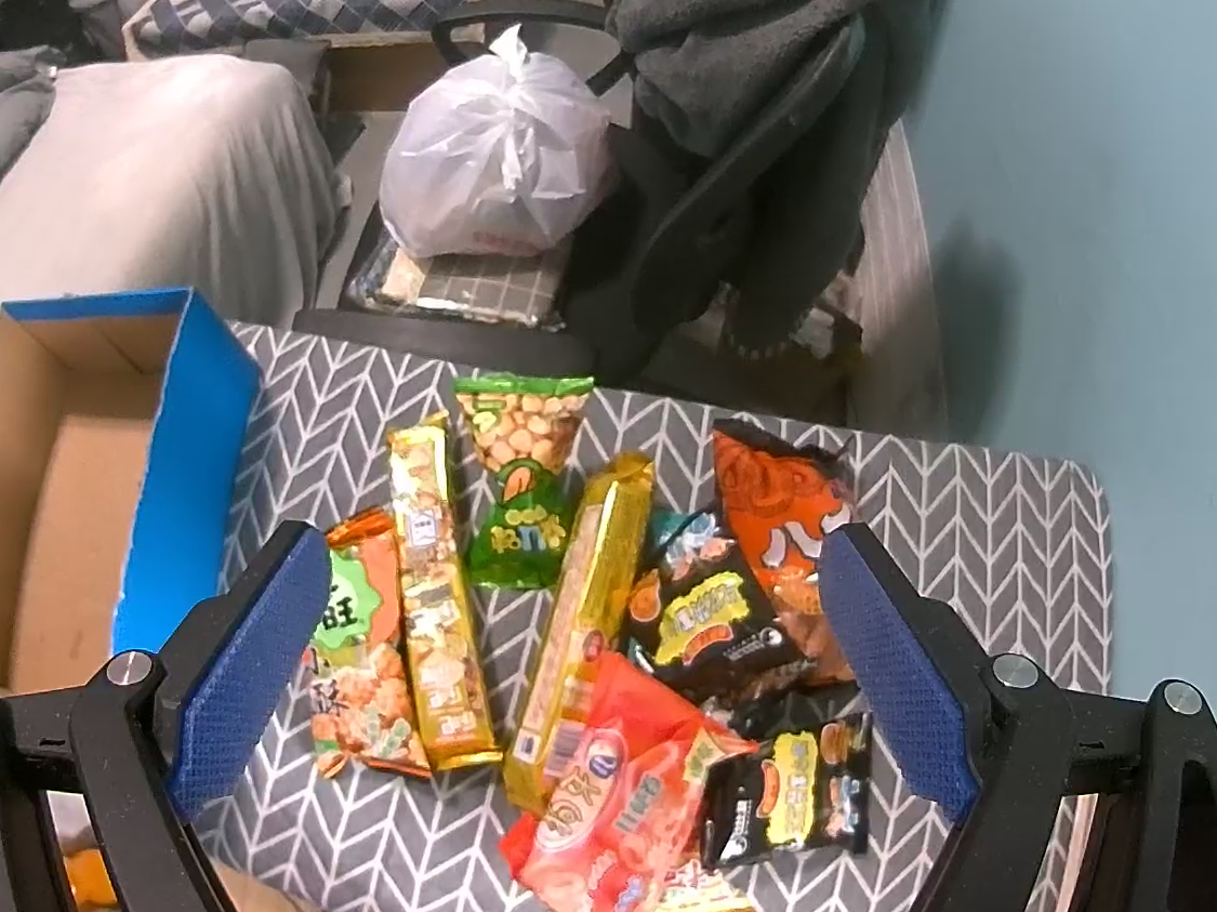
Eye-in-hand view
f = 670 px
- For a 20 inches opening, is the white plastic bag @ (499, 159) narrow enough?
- Yes.
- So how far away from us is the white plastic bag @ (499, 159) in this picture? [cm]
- Roughly 68.0 centimetres.
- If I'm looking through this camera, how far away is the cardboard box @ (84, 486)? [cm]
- Close to 42.1 centimetres.
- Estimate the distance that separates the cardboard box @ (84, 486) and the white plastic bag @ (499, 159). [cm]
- The distance is about 51.1 centimetres.
